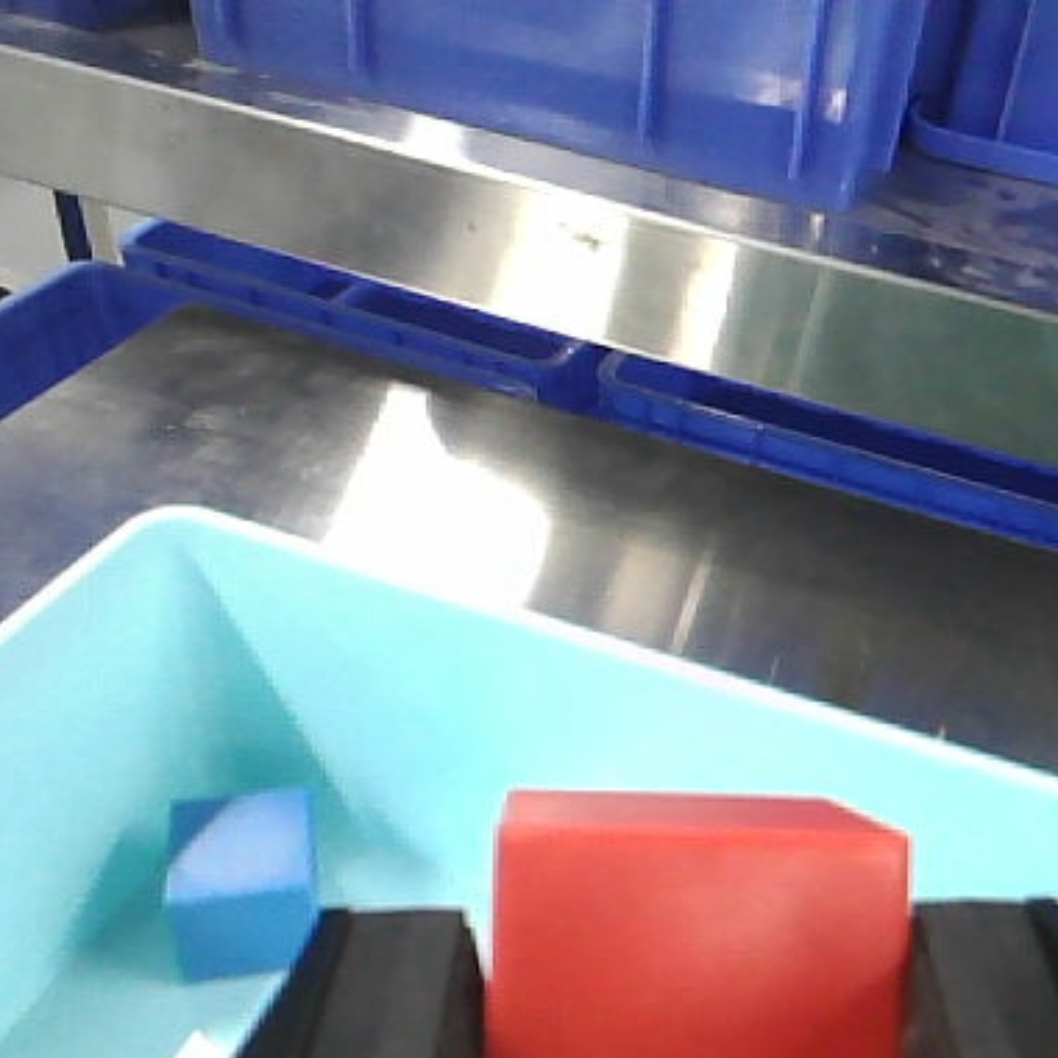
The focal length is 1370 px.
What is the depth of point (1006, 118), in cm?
61.7
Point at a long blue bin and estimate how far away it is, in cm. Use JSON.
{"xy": [4, 1042], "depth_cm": 34.4}
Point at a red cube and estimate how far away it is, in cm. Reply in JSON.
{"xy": [697, 959], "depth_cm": 11.0}
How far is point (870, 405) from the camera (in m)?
0.523
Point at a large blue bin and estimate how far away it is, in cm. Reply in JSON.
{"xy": [747, 96], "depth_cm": 54.8}
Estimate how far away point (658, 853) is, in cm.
10.9
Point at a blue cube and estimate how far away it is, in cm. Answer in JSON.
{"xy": [240, 897], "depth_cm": 34.5}
